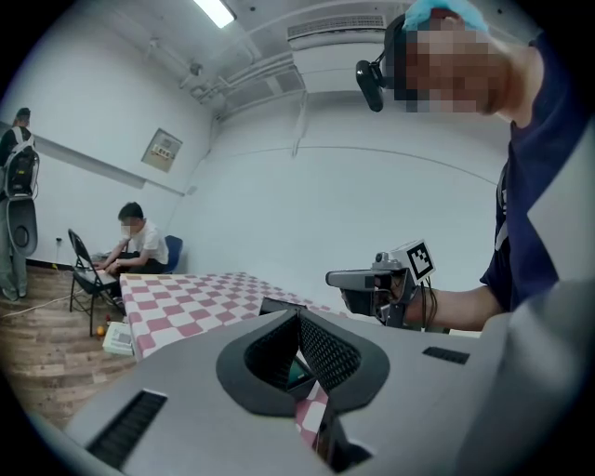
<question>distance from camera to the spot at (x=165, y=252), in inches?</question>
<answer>50.1 inches.</answer>
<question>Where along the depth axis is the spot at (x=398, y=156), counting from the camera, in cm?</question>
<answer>95.0 centimetres.</answer>
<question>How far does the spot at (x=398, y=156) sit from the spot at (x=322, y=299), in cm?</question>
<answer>137.1 centimetres.</answer>
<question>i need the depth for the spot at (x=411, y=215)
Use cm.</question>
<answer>87.5 centimetres.</answer>
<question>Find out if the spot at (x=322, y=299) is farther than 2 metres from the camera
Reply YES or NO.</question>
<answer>NO.</answer>
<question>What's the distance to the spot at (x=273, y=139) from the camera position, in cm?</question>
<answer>147.0 centimetres.</answer>
